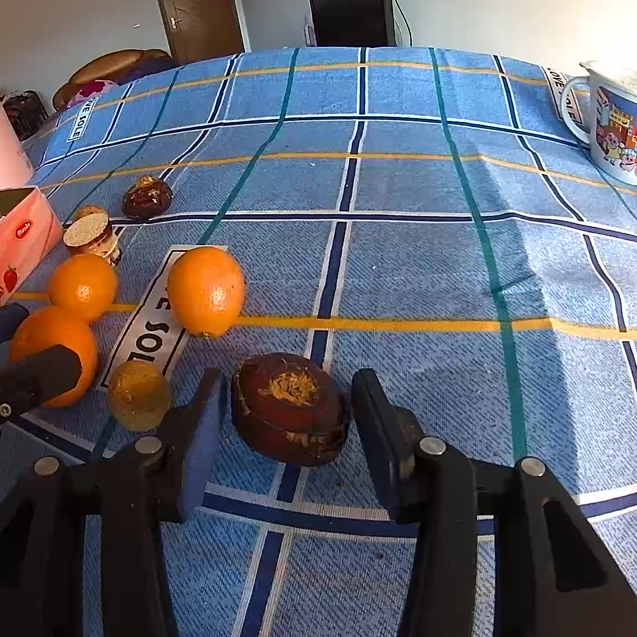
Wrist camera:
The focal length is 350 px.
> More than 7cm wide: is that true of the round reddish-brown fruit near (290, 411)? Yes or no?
No.
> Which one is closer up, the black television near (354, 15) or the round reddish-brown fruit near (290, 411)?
The round reddish-brown fruit.
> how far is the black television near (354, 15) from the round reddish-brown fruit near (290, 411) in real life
182.3cm.
